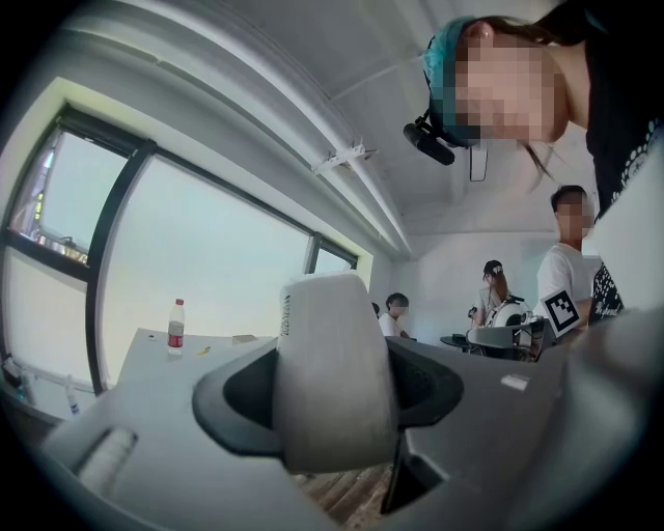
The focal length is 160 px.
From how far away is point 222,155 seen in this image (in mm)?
698

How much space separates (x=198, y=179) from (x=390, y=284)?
10.061 feet

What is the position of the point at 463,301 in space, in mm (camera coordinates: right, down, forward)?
(2131, 625, 2079)

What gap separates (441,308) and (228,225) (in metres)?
3.06

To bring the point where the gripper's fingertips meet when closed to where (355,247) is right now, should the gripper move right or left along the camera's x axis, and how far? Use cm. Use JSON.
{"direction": "right", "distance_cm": 28.9}

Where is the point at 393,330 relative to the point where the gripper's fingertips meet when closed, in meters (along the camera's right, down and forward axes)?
(0.633, 0.652, 1.391)

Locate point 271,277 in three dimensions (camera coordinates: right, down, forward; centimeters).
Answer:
(-56.1, 13.3, 138.1)

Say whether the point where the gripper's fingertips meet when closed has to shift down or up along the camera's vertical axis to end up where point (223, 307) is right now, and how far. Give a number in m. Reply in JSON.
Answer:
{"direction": "down", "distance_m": 0.288}

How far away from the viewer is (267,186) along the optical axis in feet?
3.24

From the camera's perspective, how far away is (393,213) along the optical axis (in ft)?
4.82

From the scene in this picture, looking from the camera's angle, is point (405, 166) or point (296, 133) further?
point (405, 166)

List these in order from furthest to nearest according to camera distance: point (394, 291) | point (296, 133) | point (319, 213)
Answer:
point (394, 291), point (319, 213), point (296, 133)

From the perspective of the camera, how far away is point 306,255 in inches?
67.35

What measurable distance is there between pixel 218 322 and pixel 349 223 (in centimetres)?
158.1

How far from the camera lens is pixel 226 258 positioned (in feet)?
3.50

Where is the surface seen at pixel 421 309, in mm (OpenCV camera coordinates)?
(1542, 805, 2432)

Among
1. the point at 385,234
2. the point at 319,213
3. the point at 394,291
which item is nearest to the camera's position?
the point at 319,213

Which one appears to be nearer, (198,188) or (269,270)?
(198,188)

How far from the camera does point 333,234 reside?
1.72 m

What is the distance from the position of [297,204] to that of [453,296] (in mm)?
2694

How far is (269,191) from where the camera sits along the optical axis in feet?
3.44

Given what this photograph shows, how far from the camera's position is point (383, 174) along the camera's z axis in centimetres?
239.4

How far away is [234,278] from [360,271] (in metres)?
1.66

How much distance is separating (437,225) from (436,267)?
32.58 inches

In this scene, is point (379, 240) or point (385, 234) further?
point (379, 240)

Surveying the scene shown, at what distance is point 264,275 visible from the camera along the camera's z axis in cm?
132.4

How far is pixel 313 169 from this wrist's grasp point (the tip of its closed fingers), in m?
1.19
